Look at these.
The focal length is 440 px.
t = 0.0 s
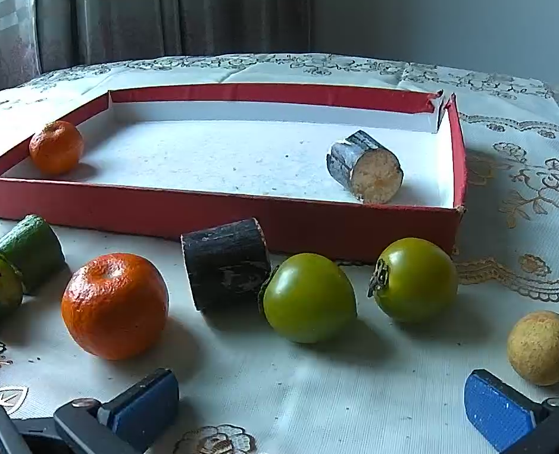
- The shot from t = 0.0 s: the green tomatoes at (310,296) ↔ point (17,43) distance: 95.9 cm
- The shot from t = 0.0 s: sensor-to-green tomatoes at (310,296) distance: 15.9 cm
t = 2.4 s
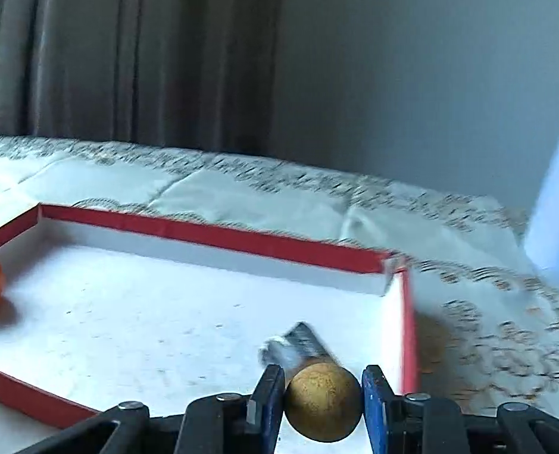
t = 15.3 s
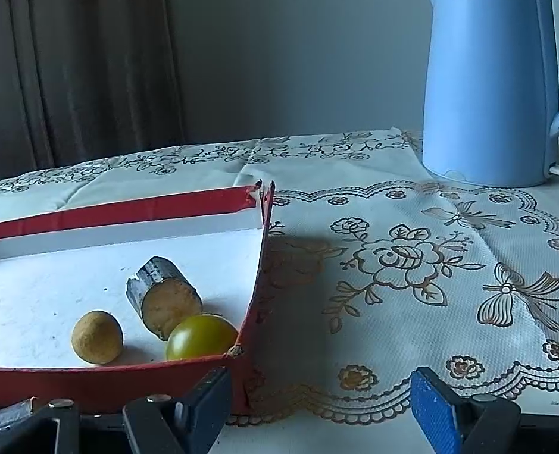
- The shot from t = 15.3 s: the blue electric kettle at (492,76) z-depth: 37.7 cm
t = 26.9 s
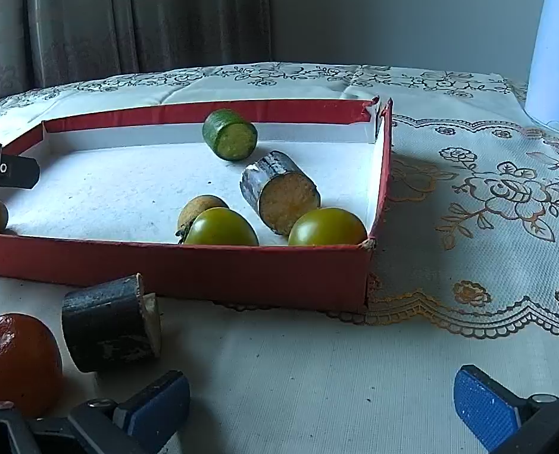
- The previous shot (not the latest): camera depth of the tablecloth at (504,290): 24.0 cm
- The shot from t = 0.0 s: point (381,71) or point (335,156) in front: point (335,156)
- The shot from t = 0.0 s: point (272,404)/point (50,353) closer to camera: point (272,404)
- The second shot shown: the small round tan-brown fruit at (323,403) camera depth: 11.3 cm
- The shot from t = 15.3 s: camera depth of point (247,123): 129.1 cm
